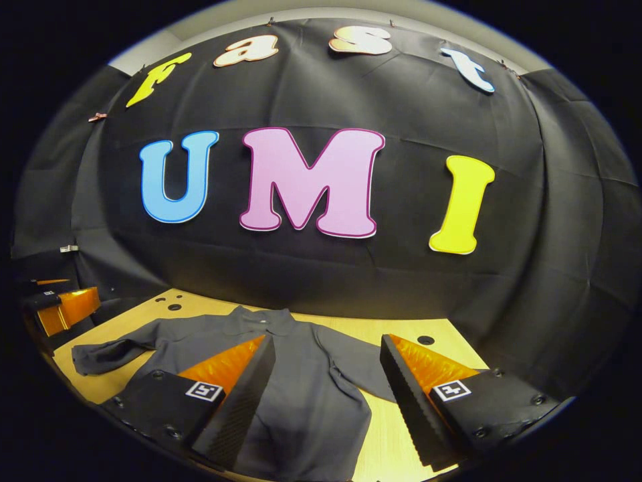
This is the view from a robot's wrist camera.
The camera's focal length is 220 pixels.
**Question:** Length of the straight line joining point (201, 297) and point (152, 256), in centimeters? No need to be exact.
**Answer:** 26 centimeters

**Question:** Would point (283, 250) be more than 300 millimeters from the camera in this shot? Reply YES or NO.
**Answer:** YES

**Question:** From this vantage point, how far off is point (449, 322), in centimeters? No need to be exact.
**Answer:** 63 centimeters

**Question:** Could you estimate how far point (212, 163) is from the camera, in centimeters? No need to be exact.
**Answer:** 50 centimeters

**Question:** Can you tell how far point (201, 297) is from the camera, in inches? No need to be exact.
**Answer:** 27 inches

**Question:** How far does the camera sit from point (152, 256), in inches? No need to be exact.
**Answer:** 24 inches

